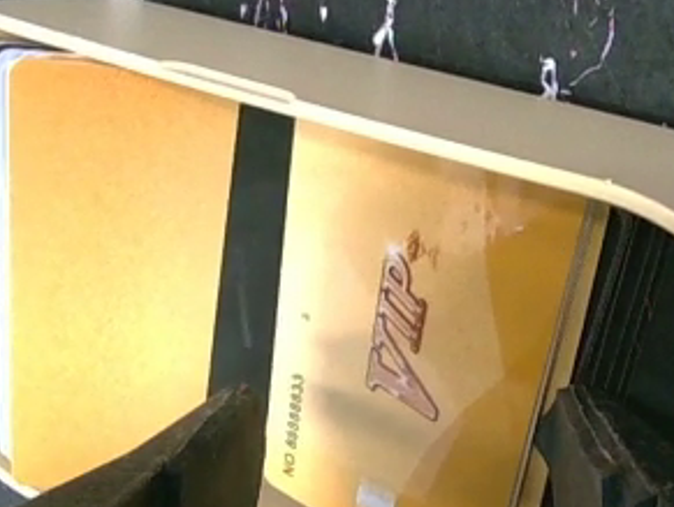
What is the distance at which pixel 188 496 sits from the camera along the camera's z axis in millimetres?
104

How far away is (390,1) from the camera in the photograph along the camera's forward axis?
0.163 meters

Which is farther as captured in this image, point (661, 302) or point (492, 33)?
point (492, 33)

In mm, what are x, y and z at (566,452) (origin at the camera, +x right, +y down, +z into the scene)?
(34, 29, 129)

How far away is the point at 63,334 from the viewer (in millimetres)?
168

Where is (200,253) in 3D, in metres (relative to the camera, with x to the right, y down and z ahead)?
(-0.024, 0.000, 0.170)

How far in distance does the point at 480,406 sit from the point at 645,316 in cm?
3.2

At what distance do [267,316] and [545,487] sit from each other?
0.198 ft

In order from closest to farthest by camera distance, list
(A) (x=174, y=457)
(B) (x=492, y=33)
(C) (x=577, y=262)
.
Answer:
(A) (x=174, y=457) → (C) (x=577, y=262) → (B) (x=492, y=33)

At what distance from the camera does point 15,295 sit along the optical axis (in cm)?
16.3

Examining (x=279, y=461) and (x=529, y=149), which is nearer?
(x=529, y=149)

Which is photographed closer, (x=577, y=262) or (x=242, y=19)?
(x=577, y=262)

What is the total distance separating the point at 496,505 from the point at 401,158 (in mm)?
61

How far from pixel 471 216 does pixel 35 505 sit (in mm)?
75

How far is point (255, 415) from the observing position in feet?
0.470

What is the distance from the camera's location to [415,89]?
13.8 centimetres

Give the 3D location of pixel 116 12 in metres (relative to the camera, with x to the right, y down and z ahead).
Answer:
(-0.039, -0.043, 0.171)

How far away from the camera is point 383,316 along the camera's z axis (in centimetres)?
15.7

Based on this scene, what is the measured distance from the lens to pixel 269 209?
165 millimetres

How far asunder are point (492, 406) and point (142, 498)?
2.73 inches

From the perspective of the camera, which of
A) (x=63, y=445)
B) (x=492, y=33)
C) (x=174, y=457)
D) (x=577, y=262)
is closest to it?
(x=174, y=457)

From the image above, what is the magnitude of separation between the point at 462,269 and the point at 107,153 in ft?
0.202

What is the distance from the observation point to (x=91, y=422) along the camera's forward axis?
6.96 inches
